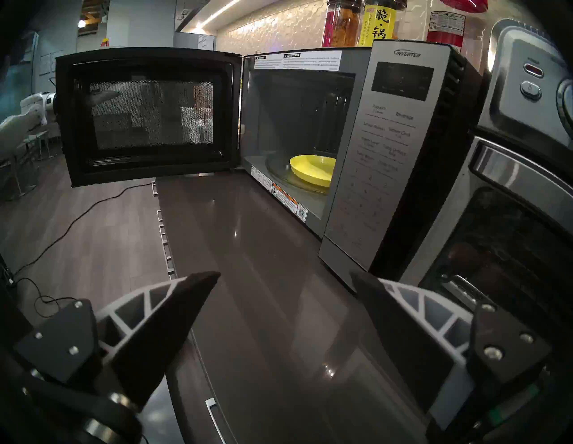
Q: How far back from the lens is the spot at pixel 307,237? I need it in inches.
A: 16.1 inches
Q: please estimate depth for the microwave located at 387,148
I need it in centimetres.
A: 21.2 centimetres
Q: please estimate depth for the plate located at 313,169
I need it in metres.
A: 0.528 metres
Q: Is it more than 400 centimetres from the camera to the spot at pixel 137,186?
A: nope
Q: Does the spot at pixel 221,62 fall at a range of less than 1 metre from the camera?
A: yep
